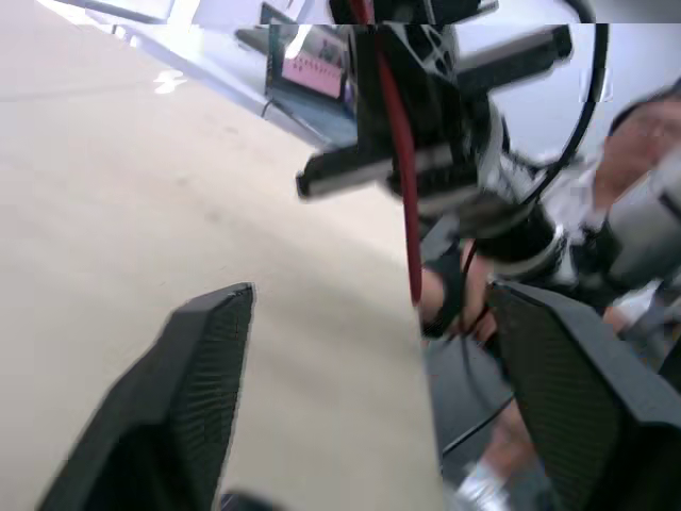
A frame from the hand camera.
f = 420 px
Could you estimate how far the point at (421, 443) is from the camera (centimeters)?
25.8 cm
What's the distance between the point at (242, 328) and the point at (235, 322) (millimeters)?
6 mm
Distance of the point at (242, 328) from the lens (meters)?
0.092 m
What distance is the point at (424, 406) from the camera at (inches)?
11.4 in
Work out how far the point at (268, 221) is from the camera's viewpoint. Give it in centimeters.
38.9 cm
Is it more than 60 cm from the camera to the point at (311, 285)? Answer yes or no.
No
